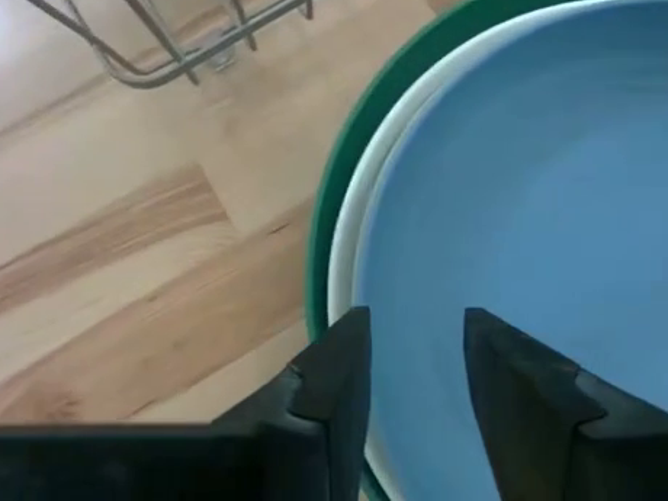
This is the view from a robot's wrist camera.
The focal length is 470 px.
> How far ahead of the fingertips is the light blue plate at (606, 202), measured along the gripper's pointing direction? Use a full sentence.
The along-axis distance from the fingertips to the light blue plate at (606, 202) works out to 6.5 centimetres.
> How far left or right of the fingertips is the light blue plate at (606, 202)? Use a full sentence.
To be in line with the light blue plate at (606, 202), the fingertips should slide 7.1 centimetres to the right.
